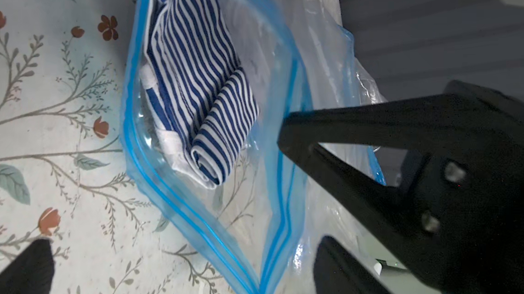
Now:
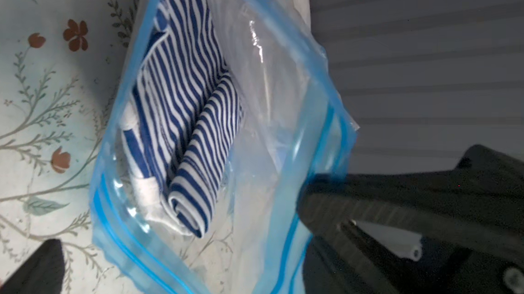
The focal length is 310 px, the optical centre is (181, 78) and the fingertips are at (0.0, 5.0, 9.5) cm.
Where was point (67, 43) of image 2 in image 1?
[101, 34]
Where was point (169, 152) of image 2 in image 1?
[190, 115]
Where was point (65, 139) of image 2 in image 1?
[103, 110]
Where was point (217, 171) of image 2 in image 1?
[237, 135]
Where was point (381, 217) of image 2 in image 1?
[342, 136]
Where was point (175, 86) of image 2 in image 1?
[195, 62]
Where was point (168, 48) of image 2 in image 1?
[185, 30]
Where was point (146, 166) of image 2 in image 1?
[168, 121]
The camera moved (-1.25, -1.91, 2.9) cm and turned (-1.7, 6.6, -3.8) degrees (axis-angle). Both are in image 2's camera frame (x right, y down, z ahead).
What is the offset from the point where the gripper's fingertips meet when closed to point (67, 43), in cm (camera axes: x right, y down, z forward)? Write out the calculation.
In image 1: (101, 34)
Lens distortion: small
Without the rotation = (101, 34) rotated by (1.7, -6.6, 3.8) degrees = (65, 16)
Shift in y = 16 - 43 = -27 px
Pixels from centre = 16 - 78 = -62 px
Depth = (focal length · move down - pixels from centre · move ahead) / shift = (310 · (-1.91) - (-62) · 2.9) / (-27) = (-592.1 - (-179.8)) / (-27) = -412.3 / (-27) = 15.3 cm
Right of the camera = (x - centre x) · depth / focal length = (67 - 181) · 15.3 / 310 = -5.6 cm
Down from the camera = (y - centre y) · depth / focal length = (43 - 78) · 15.3 / 310 = -1.7 cm
Offset = (right, down, depth) - fingertips = (-5.6, -1.7, 15.3) - (0.0, 5.0, 9.5) = (-5.6, -6.7, 5.8) cm
Is that point where the fingertips would close? no
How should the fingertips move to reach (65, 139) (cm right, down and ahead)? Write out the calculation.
In image 1: (103, 110)
Lens distortion: small
Without the rotation = (103, 110) rotated by (1.7, -6.6, 3.8) degrees = (62, 95)
Shift in y = 95 - 139 = -44 px
Pixels from centre = 95 - 78 = 17 px
Depth = (focal length · move down - pixels from centre · move ahead) / shift = (310 · (-1.91) - 17 · 2.9) / (-44) = (-592.1 - 49.3) / (-44) = -641.4 / (-44) = 14.6 cm
Right of the camera ≈ -5.5 cm
Down from the camera ≈ 2.7 cm
Offset = (right, down, depth) - fingertips = (-5.5, 2.7, 14.6) - (0.0, 5.0, 9.5) = (-5.5, -2.3, 5.1) cm
Is that point where the fingertips would close? no
